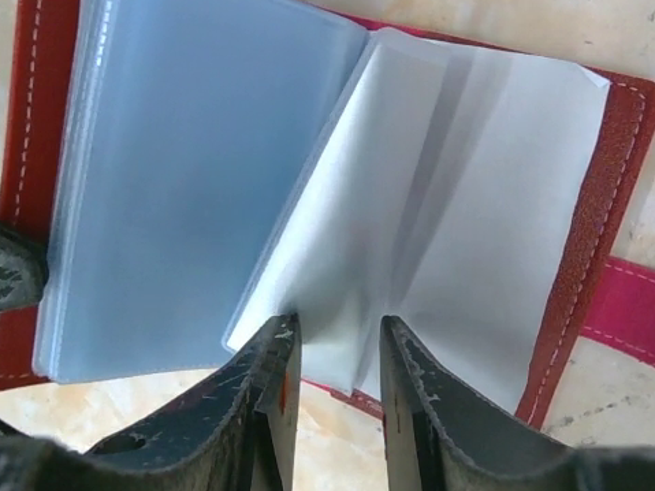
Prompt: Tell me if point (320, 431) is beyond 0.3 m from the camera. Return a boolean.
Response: False

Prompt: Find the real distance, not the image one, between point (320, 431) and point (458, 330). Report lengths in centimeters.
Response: About 6.1 cm, straight-line.

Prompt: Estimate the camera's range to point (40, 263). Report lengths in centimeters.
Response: I'd say 12.2 cm.

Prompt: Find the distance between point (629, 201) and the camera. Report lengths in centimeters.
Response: Close to 13.8 cm.

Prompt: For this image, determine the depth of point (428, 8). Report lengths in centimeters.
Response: Approximately 15.0 cm.

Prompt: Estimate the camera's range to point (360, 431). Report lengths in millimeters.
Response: The camera is 176 mm from point (360, 431).

